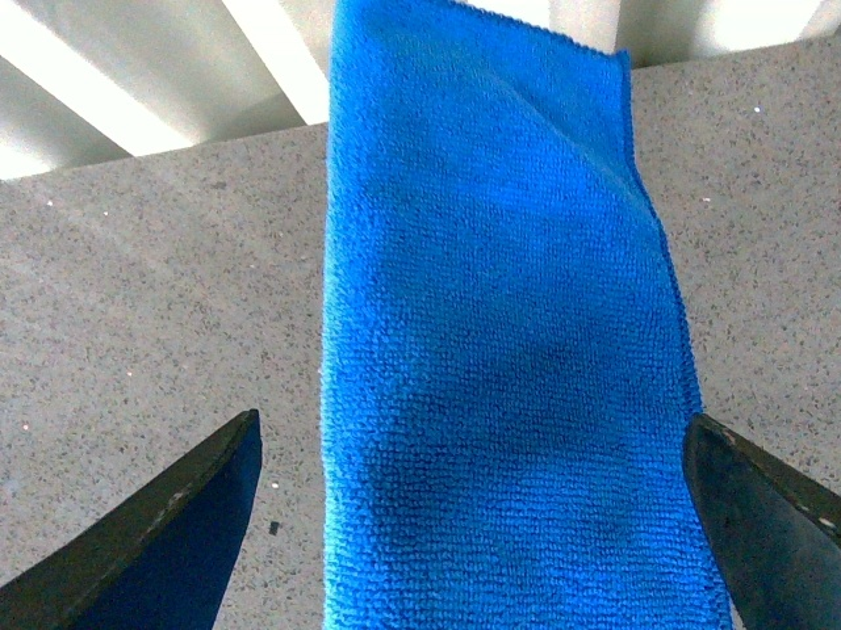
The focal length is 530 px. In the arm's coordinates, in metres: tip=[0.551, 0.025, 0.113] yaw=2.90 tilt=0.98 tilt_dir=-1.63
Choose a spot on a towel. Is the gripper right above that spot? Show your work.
Towel: pixel (509, 386)
Spot straight below the gripper: (488, 462)
Gap right in the image ≈ 0.006 m
Gap up in the image ≈ 0.021 m
Image right, in the arm's axes = (cos(yaw), sin(yaw)) = (cos(2.90), sin(2.90)) = (-0.971, 0.239)
Image up, in the arm's axes = (-sin(yaw), cos(yaw)) = (-0.239, -0.971)
Move = gap right * image right + gap up * image up = 0.006 * (-0.971, 0.239) + 0.021 * (-0.239, -0.971) = (-0.011, -0.019) m
New position = tip + move = (0.551, 0.025) + (-0.011, -0.019) = (0.540, 0.006) m
Length of the move = sqrt((-0.011)^2 + (-0.019)^2) = 0.022 m
Lined up (within 0.02 m)? 0.022 >= 0.02, so no
